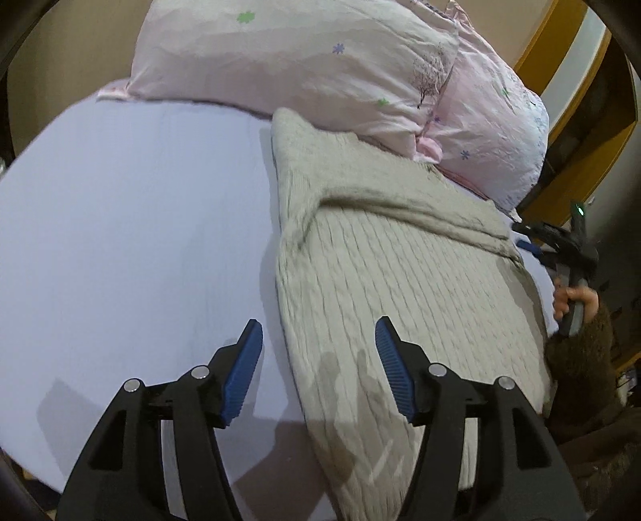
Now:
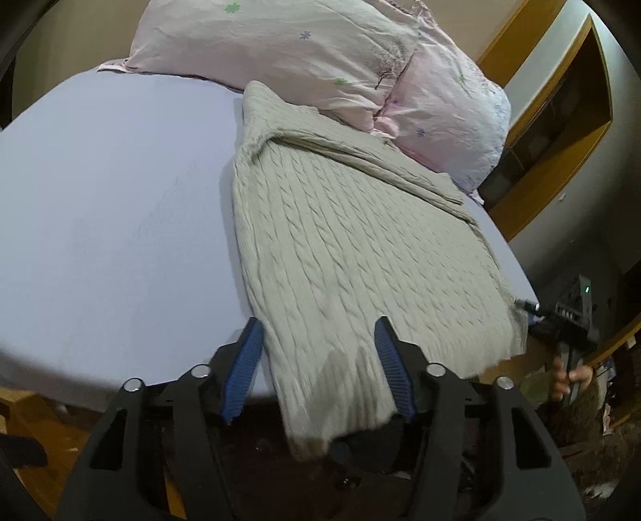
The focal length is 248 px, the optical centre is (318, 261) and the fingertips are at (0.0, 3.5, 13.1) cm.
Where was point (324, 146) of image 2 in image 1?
[376, 204]
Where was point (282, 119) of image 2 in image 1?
[324, 169]
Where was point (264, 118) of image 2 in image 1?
[304, 173]
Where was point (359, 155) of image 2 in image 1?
[413, 209]
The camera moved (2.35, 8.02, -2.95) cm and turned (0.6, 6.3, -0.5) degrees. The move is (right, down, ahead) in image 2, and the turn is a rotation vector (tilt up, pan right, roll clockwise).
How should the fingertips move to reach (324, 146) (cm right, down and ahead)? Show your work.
Same point in image 1: (376, 204)
Lens distortion: too large to triangulate
Depth by eye ≈ 26.8 cm
Right of the camera ≈ 0.7 cm
Down from the camera ≈ -13.4 cm
Offset = (right, down, depth) − fingertips = (0.7, -13.4, 26.8) − (0.0, 3.5, 13.1) = (0.7, -16.9, 13.7) cm
Is that point where the fingertips would close? no
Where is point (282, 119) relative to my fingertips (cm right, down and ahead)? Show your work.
Same point in image 1: (324, 169)
Lens distortion: too large to triangulate
Depth by eye ≈ 25.4 cm
Right of the camera ≈ -4.2 cm
Down from the camera ≈ -16.6 cm
Offset = (right, down, depth) − fingertips = (-4.2, -16.6, 25.4) − (0.0, 3.5, 13.1) = (-4.2, -20.1, 12.3) cm
Is that point where the fingertips would close? no
